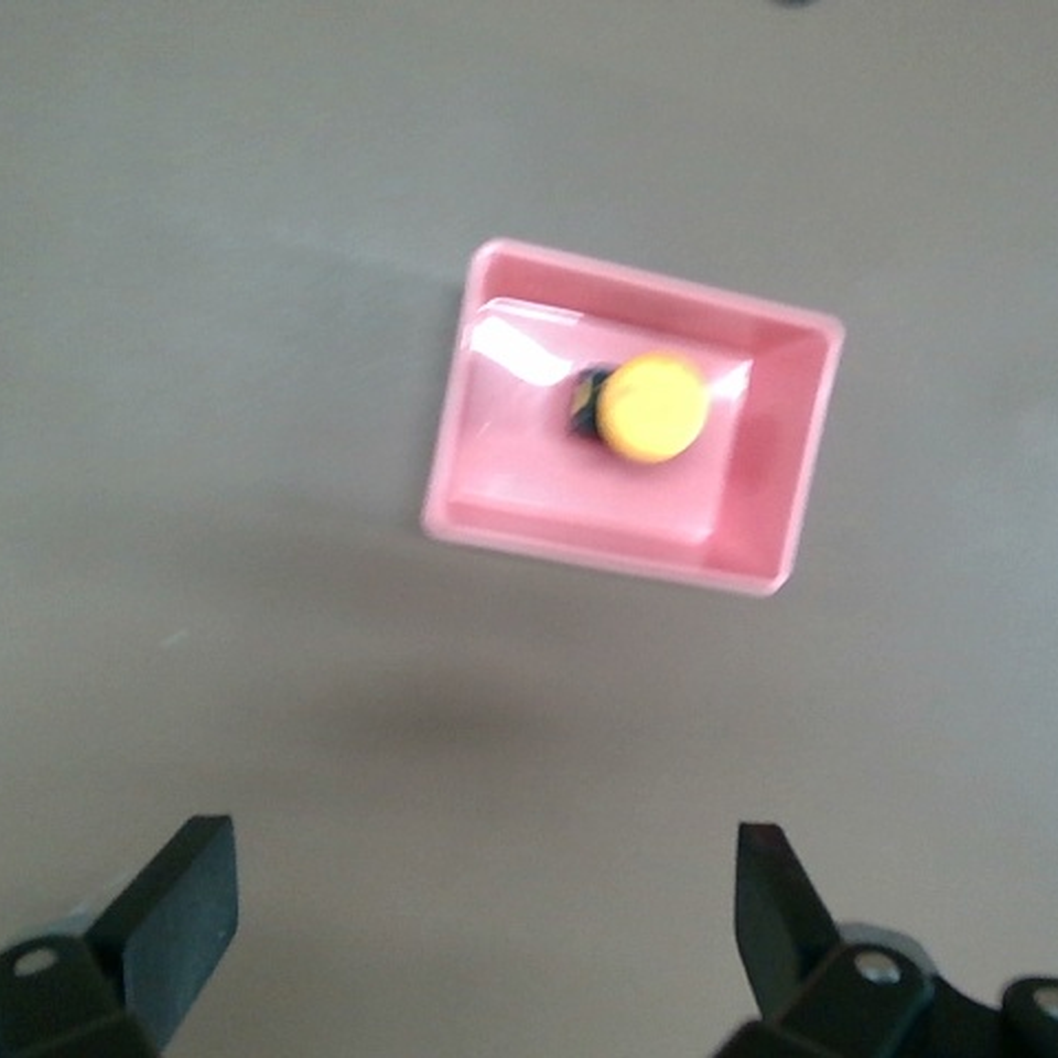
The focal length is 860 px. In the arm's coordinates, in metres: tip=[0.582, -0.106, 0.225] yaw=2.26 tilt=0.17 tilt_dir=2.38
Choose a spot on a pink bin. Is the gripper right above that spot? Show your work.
Pink bin: pixel (523, 486)
Going straight down, the gripper lands at: (439, 617)
Offset right in the picture ≈ 0.040 m
Offset up in the picture ≈ 0.059 m
Picture right, in the arm's axes = (cos(yaw), sin(yaw)) = (cos(2.26), sin(2.26)) = (-0.636, 0.772)
Picture up, in the arm's axes = (-sin(yaw), cos(yaw)) = (-0.772, -0.636)
Move = offset right × picture right + offset up × picture up = 0.040 × (-0.636, 0.772) + 0.059 × (-0.772, -0.636) = (-0.071, -0.007) m
New position = tip + move = (0.582, -0.106) + (-0.071, -0.007) = (0.511, -0.113) m
Length of the move = √((-0.071)² + (-0.007)²) = 0.071 m
Lined up (within 0.02 m)? 0.071 ≥ 0.02, so no
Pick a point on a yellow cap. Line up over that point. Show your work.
Yellow cap: pixel (655, 402)
Going straight down, the gripper lands at: (439, 617)
Offset right in the picture ≈ 0.077 m
Offset up in the picture ≈ 0.092 m
Picture right, in the arm's axes = (cos(yaw), sin(yaw)) = (cos(2.26), sin(2.26)) = (-0.636, 0.772)
Picture up, in the arm's axes = (-sin(yaw), cos(yaw)) = (-0.772, -0.636)
Move = offset right × picture right + offset up × picture up = 0.077 × (-0.636, 0.772) + 0.092 × (-0.772, -0.636) = (-0.120, 0.001) m
New position = tip + move = (0.582, -0.106) + (-0.120, 0.001) = (0.462, -0.105) m
Length of the move = √((-0.120)² + 0.001²) = 0.120 m
Lined up to begin with (within 0.02 m)? 0.120 ≥ 0.02, so no
